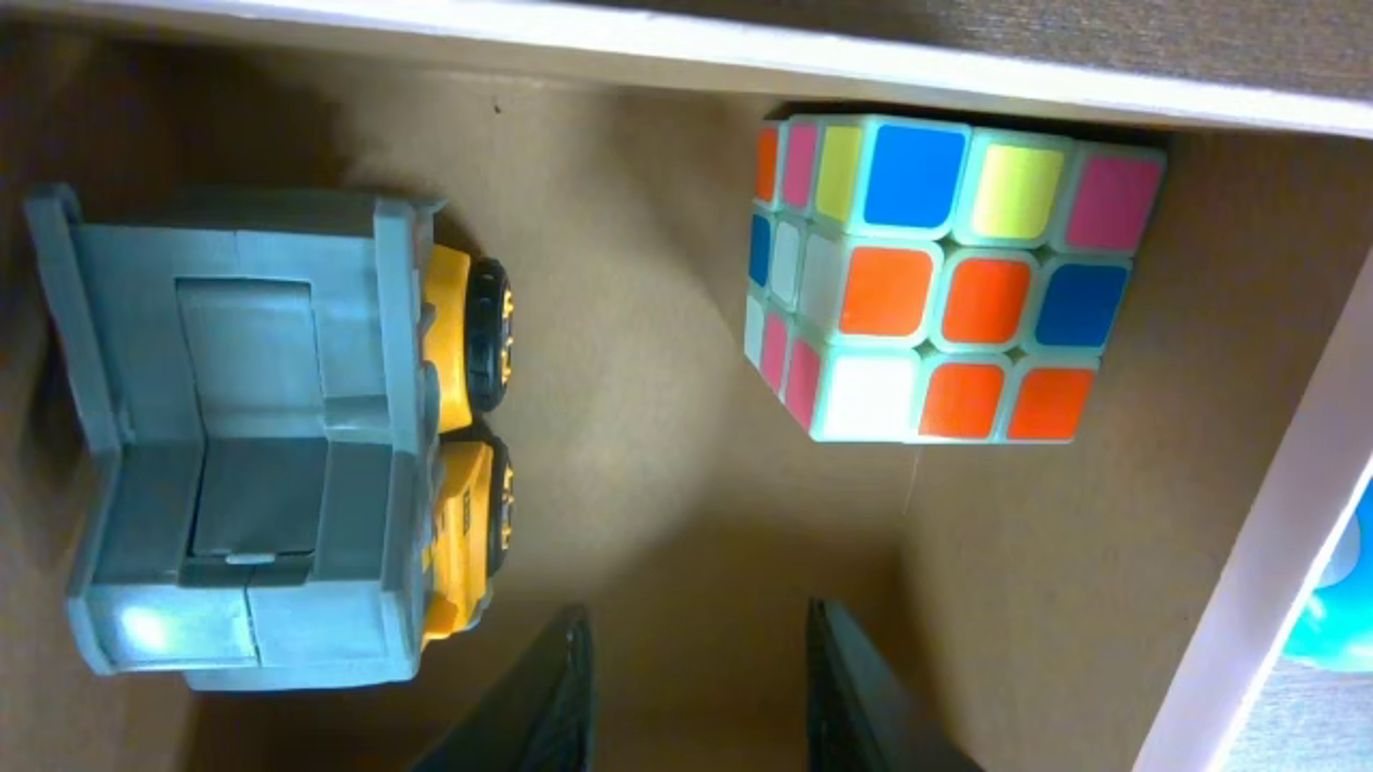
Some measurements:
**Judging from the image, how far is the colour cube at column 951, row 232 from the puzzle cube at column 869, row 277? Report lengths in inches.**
~0.6 in

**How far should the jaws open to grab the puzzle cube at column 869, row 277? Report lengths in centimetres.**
~2.3 cm

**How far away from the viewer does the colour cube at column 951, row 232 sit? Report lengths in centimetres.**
~12.1 cm

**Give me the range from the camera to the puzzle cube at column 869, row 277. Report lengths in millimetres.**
~122 mm

